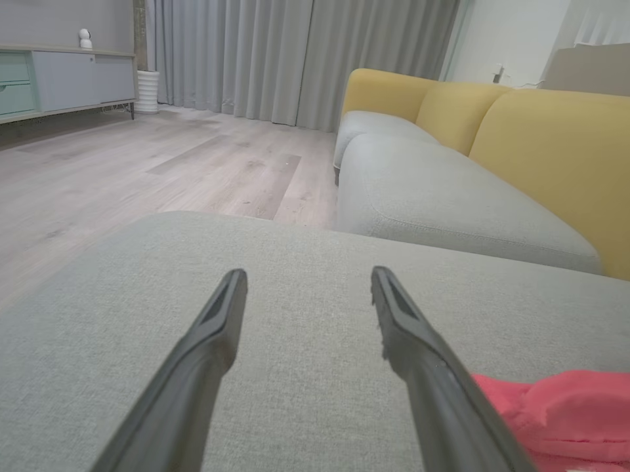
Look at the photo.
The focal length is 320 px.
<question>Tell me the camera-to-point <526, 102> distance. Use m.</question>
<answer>Seen from the camera, point <526, 102> lies at a depth of 1.27 m.</answer>
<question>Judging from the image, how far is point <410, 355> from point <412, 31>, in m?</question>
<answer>Point <410, 355> and point <412, 31> sit about 4.03 m from each other.</answer>
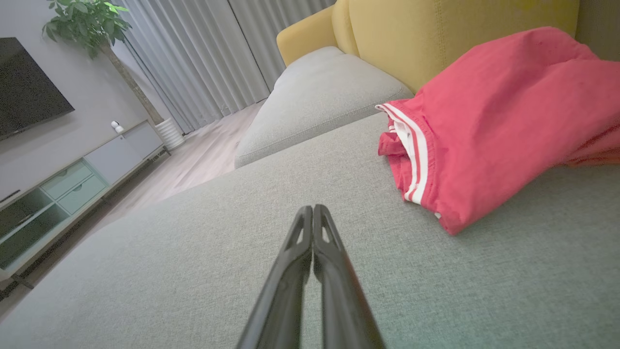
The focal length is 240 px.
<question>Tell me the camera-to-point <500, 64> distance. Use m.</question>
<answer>Seen from the camera, point <500, 64> lies at a depth of 0.21 m.</answer>
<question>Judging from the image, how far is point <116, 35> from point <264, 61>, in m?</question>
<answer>Point <116, 35> and point <264, 61> sit about 1.80 m from each other.</answer>
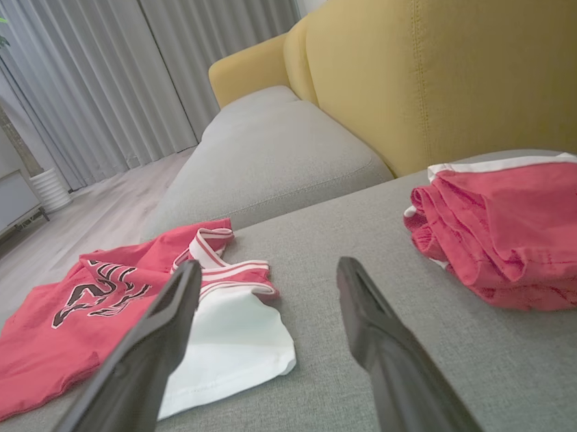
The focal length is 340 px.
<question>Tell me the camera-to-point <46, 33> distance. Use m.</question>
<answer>Seen from the camera, point <46, 33> lies at a depth of 3.24 m.</answer>
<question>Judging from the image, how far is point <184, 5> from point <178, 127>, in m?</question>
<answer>Point <184, 5> and point <178, 127> sit about 1.17 m from each other.</answer>
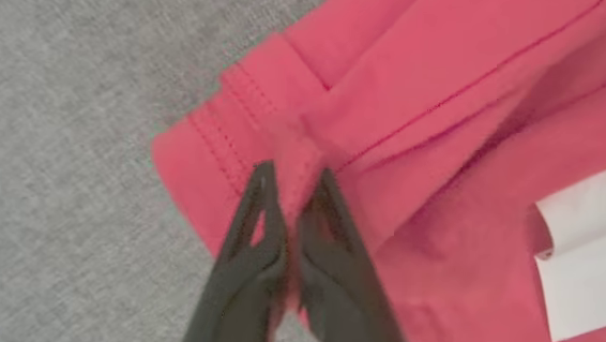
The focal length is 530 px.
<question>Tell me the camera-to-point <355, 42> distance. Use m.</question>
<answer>Seen from the camera, point <355, 42> lies at a depth of 0.12 m.</answer>
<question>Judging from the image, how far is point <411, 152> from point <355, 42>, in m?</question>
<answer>Point <411, 152> and point <355, 42> sit about 0.03 m from each other.</answer>
